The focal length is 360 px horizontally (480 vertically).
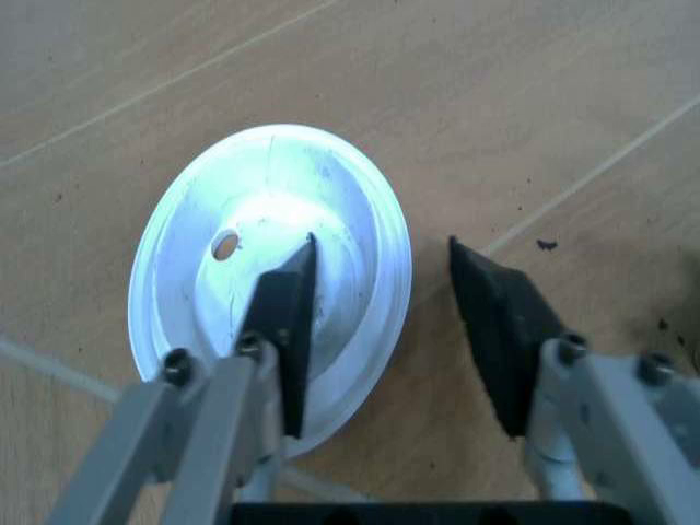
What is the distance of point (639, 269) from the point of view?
0.14 m

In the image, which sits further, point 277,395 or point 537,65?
point 537,65

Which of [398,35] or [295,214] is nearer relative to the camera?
[295,214]

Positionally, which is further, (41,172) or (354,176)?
(41,172)

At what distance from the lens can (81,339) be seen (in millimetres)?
143

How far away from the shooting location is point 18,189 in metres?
0.17

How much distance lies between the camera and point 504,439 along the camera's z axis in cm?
12.0

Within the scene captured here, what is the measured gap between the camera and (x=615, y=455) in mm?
63

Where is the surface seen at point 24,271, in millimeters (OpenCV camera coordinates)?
(-146, 2, 157)

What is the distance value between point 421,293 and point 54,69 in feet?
0.78

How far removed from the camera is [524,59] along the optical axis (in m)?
0.19

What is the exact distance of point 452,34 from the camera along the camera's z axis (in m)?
0.20

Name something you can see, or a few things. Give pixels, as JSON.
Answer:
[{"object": "disc", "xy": [266, 265]}]

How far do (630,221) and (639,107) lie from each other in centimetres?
5.4

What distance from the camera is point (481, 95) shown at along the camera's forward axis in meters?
0.18

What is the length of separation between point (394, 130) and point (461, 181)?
0.124ft

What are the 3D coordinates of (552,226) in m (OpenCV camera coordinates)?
(0.086, -0.012, 0.149)

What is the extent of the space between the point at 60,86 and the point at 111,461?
0.21m
